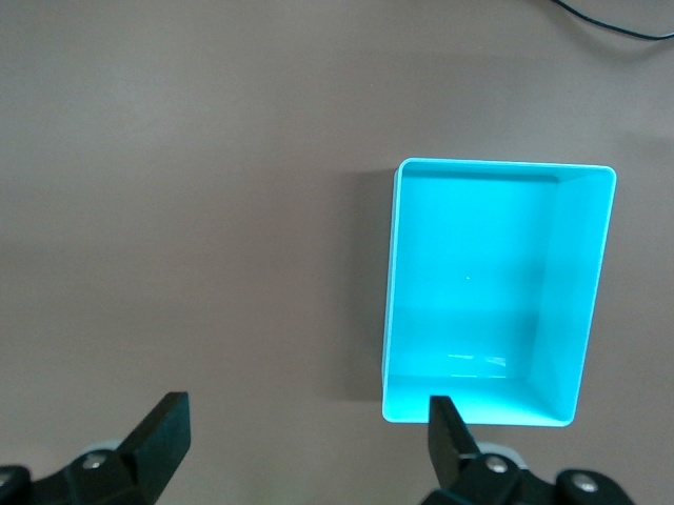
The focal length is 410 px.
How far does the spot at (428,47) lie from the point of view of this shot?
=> I'd estimate 51.1cm.
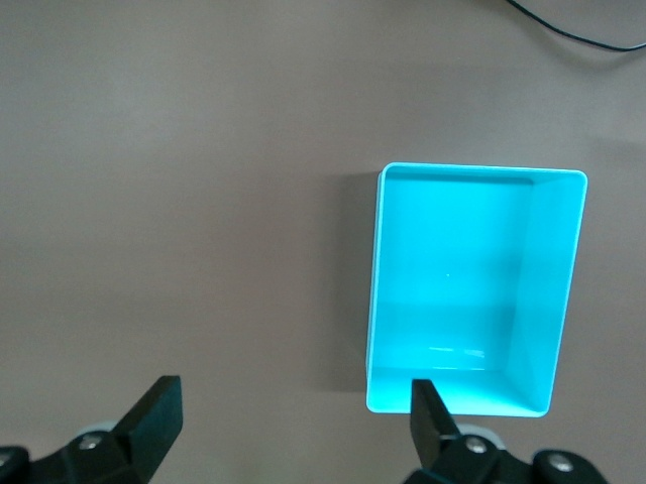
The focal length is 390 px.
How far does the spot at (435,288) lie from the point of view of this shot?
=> I'd estimate 58.0cm.
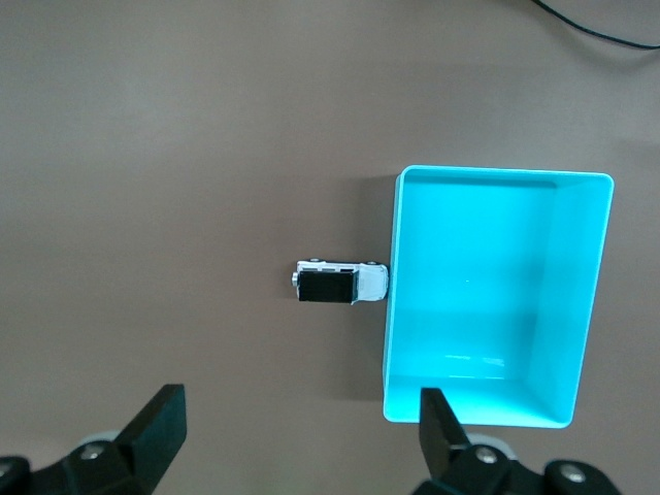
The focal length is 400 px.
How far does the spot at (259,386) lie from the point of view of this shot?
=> I'd estimate 60.8cm.
